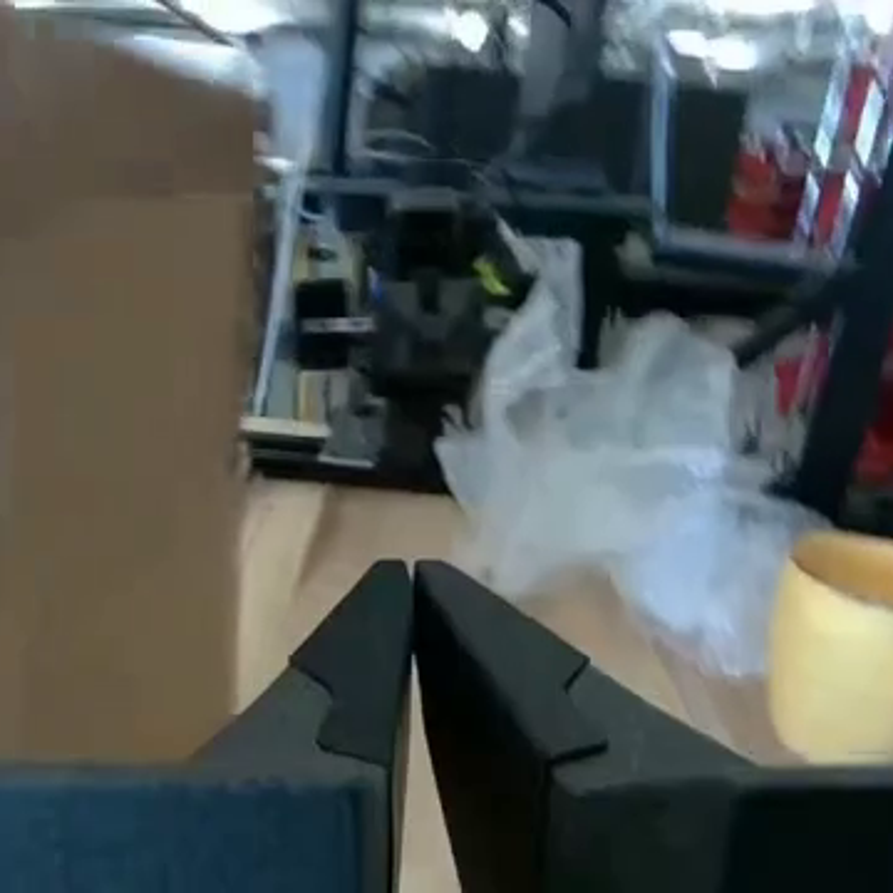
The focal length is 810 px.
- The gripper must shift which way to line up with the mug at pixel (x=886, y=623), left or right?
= right
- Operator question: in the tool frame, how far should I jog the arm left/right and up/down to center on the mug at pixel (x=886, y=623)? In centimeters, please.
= 24.7 to the right / 14.7 down
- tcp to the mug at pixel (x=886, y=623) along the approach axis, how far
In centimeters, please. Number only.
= 22.9
